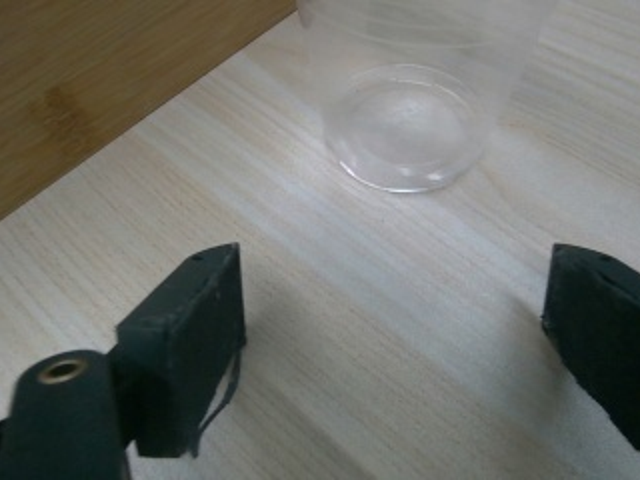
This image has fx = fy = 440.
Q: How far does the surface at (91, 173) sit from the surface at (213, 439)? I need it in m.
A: 0.087
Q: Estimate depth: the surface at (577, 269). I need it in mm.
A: 75
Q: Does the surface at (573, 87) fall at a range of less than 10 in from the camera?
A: yes
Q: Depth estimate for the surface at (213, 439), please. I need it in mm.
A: 96
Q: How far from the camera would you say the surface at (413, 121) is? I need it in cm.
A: 9.7
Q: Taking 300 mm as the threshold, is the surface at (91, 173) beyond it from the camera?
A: no
